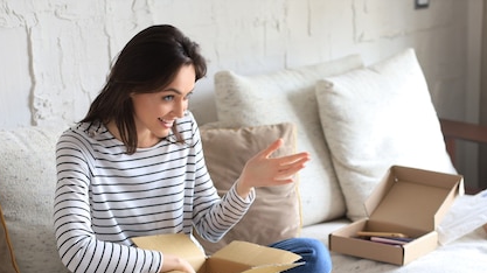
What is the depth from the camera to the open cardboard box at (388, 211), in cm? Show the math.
Opposite edges: (330, 250), (461, 175)
Physical size across the view ≈ 43.9 cm
Size in pixels = sqrt((461 - 330)^2 + (250 - 175)^2) = 151 px
Focal length ≈ 940 px
Distance = focal length * physical size / size in pixels = 940 * 43.9 / 151 = 273.3 cm
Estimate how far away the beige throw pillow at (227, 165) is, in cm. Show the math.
Opposite edges: (255, 126), (255, 243)
Physical size across the view ≈ 33.3 cm
Size in pixels = 243 - 126 = 117 px
Distance = focal length * physical size / size in pixels = 940 * 33.3 / 117 = 267.5 cm
